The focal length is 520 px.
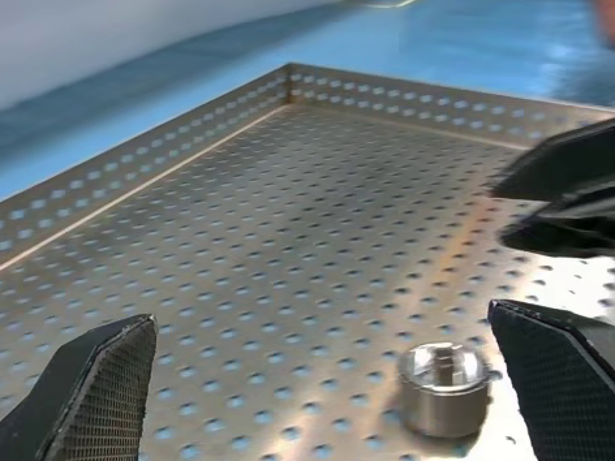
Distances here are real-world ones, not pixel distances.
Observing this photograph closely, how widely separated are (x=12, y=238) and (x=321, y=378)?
0.205 m

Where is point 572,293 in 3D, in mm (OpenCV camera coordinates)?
(134, 32, 267)

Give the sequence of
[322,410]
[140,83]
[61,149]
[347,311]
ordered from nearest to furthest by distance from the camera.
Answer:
[322,410]
[347,311]
[61,149]
[140,83]

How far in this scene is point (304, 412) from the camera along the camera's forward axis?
212mm

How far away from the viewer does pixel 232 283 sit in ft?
0.924

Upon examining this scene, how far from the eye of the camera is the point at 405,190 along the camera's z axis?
0.356 metres

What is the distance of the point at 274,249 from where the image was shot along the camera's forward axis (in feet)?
1.001

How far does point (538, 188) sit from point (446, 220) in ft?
0.340

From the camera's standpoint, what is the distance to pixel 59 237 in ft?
1.052

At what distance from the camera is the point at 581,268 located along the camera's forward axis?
0.282m

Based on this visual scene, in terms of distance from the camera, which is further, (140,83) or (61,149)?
(140,83)

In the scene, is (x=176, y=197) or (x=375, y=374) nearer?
(x=375, y=374)

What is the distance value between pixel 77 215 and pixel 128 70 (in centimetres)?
34.5

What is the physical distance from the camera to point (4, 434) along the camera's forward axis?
62 mm

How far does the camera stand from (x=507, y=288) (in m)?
0.272

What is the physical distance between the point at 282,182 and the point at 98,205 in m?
0.128

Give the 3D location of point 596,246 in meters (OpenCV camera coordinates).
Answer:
(0.094, 0.006, 0.173)

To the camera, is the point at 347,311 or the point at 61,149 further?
the point at 61,149

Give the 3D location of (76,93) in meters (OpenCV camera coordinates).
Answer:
(-0.257, -0.153, 0.559)

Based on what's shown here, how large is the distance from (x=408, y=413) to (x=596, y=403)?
141mm

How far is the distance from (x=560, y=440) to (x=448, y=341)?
16.4 centimetres

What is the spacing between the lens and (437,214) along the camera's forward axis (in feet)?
1.087

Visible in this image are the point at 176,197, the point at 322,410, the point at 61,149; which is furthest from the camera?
the point at 61,149
